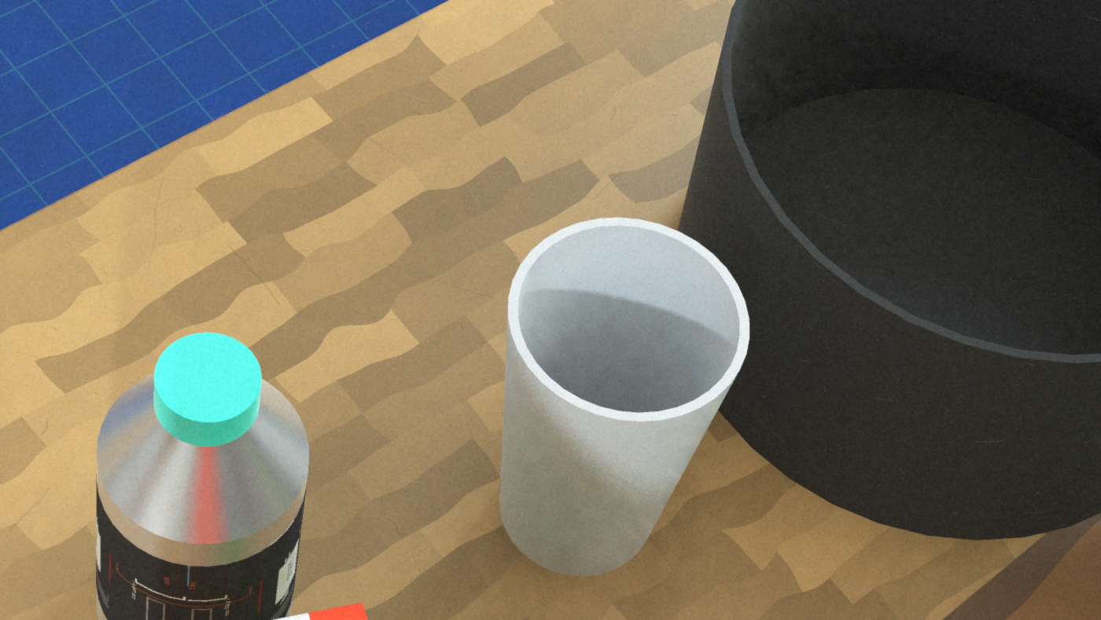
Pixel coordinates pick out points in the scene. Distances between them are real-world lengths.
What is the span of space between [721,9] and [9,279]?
0.292 metres

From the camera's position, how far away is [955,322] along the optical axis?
39.56 inches

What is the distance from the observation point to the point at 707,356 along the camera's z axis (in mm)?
886

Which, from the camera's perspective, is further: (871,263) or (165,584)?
(871,263)

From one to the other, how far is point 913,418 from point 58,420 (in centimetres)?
28.0

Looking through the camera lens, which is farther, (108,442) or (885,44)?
(885,44)

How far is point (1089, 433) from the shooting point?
90.6 centimetres

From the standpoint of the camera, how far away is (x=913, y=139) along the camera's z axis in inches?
41.30

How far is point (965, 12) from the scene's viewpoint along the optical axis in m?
1.028

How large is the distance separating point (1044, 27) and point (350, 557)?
12.62 inches

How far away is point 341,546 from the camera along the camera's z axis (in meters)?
0.927

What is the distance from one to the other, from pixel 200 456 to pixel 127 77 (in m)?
1.363

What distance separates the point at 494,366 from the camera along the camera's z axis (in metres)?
0.974

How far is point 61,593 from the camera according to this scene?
2.966 ft

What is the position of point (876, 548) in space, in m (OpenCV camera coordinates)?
(0.109, 0.080, 0.953)

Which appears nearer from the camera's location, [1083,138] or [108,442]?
[108,442]

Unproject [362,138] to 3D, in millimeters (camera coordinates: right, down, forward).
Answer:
(-67, -61, 1021)

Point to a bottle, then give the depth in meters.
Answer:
[200, 490], 0.809 meters
